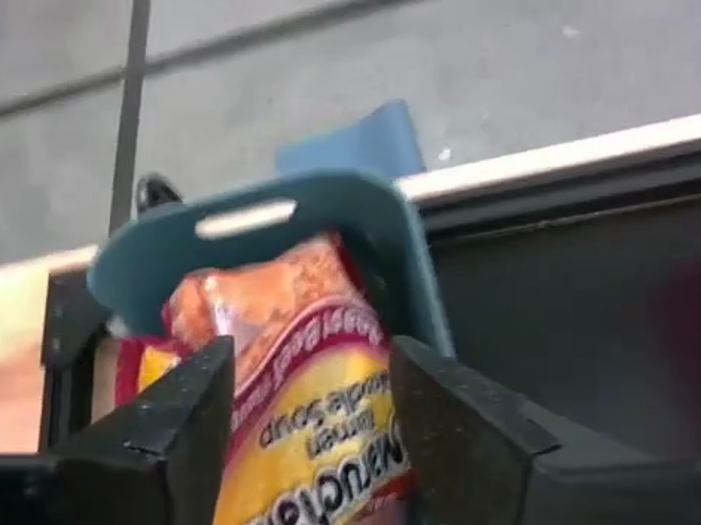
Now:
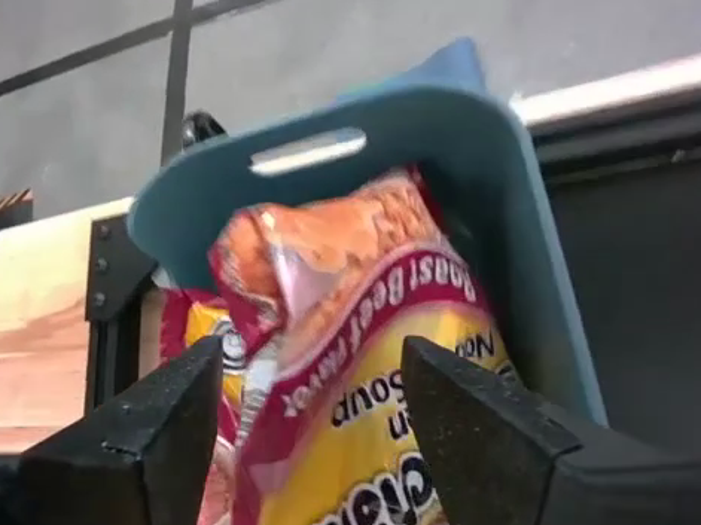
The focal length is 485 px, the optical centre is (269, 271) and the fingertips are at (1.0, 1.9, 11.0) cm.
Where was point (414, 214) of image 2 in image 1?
[329, 274]
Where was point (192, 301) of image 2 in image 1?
[145, 346]
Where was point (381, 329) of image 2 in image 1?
[299, 368]
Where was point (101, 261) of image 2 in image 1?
[58, 308]
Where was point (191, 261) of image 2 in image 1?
[144, 312]
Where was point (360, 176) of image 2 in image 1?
[289, 240]
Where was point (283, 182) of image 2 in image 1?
[224, 244]
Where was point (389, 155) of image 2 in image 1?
[314, 222]
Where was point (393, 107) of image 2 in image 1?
[316, 186]
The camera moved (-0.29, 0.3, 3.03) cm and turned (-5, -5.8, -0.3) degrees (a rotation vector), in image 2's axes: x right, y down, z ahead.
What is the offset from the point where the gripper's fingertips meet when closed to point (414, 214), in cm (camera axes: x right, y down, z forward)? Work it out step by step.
Same point in image 1: (329, 274)
Lens distortion: small
With the camera's turn undone = (329, 274) rotated by (5, 5.8, 0.3) degrees = (380, 232)
Shift in x = 380 − 414 = -34 px
Pixels from centre = 380 − 269 = 111 px
Depth = (focal length × move right − pixels from centre × move ahead) ÷ shift = (485 × (-0.29) − 111 × 3.03) ÷ (-34) = (-140.65 − 336.33) ÷ (-34) = -476.98 ÷ (-34) = 14.0 cm
Right of the camera = (x − centre x) × depth ÷ focal length = (414 − 269) × 14.0 ÷ 485 = 4.2 cm
Down from the camera = (y − centre y) × depth ÷ focal length = (214 − 271) × 14.0 ÷ 485 = -1.6 cm
Offset = (right, down, depth) − fingertips = (4.2, -1.6, 14.0) − (1.0, 1.9, 11.0) = (3.2, -3.5, 3.0) cm
If I closed now, would that point be between the fingertips? no
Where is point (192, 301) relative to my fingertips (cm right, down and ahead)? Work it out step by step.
Same point in image 1: (145, 346)
Lens distortion: small
With the camera's turn undone = (145, 346) rotated by (5, 5.8, 0.3) degrees = (197, 302)
Shift in x = 197 − 192 = 5 px, too small to triangulate
Estimated depth ≈ 19.9 cm
Right of the camera = (x − centre x) × depth ÷ focal length = (192 − 269) × 19.9 ÷ 485 = -3.2 cm
Down from the camera = (y − centre y) × depth ÷ focal length = (301 − 271) × 19.9 ÷ 485 = 1.2 cm
Offset = (right, down, depth) − fingertips = (-3.2, 1.2, 19.9) − (1.0, 1.9, 11.0) = (-4.2, -0.7, 8.9) cm
If I closed now, would that point be between the fingertips? no
